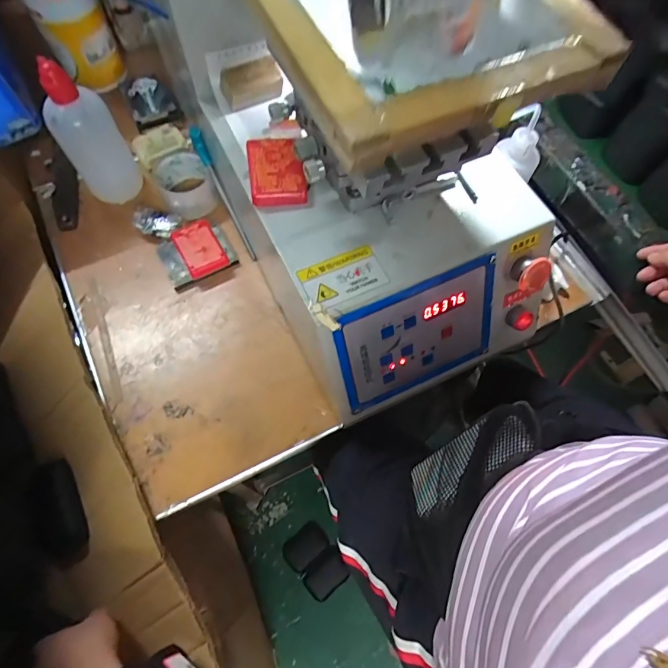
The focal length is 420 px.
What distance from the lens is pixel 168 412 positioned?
20.70 inches

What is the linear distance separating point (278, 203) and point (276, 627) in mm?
1020

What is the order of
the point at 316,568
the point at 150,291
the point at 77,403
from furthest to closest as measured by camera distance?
the point at 316,568
the point at 150,291
the point at 77,403

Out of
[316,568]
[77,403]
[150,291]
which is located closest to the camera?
[77,403]

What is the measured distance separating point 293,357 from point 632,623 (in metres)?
0.442

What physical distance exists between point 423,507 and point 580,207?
1.607ft

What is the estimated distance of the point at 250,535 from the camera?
3.525 ft

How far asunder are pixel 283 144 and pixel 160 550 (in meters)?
0.454

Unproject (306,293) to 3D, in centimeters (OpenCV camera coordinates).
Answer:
(-2.6, -3.7, 40.3)

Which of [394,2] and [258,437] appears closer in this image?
[394,2]

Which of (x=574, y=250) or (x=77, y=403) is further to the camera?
(x=574, y=250)

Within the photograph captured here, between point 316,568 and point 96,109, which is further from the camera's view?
point 316,568

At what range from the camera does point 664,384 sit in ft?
2.187

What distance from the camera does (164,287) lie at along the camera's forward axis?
0.603 metres

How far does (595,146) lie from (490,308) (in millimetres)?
330

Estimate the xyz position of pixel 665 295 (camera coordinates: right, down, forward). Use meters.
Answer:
(0.389, -0.044, 0.495)

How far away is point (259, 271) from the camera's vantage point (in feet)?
2.007

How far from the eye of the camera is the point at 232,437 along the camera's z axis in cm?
51.9

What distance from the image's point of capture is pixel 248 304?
59.3cm

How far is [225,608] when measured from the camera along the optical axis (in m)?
0.630

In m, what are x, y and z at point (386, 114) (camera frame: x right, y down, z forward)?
(0.031, -0.127, 0.255)

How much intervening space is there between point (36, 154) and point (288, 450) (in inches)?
25.04

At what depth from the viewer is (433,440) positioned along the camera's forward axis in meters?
1.320
